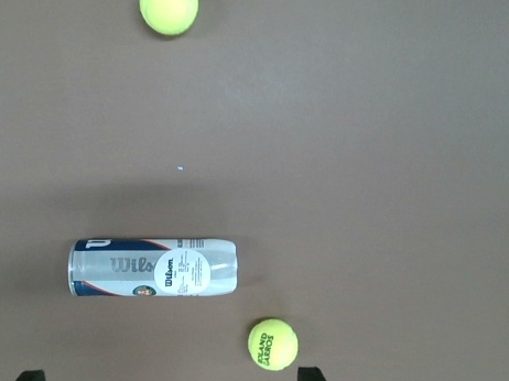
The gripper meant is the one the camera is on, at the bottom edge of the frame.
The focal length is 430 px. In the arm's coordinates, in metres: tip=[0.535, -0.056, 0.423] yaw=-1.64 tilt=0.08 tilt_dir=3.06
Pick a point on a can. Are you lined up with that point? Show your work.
Can: pixel (106, 267)
Spot straight below the gripper: (190, 202)
Gap right in the picture ≈ -0.104 m
Gap up in the picture ≈ -0.069 m
Picture right, in the arm's axes = (cos(yaw), sin(yaw)) = (cos(-1.64), sin(-1.64)) = (-0.069, -0.998)
Picture up, in the arm's axes = (-sin(yaw), cos(yaw)) = (0.998, -0.069)
Move = gap right · picture right + gap up · picture up = -0.104 · (-0.069, -0.998) + (-0.069) · (0.998, -0.069) = (-0.062, 0.109) m
Goal = tip + move = (0.535, -0.056) + (-0.062, 0.109) = (0.473, 0.053) m
Length of the move = √((-0.062)² + 0.109²) = 0.125 m
Lined up (within 0.02 m)? 0.125 ≥ 0.02, so no
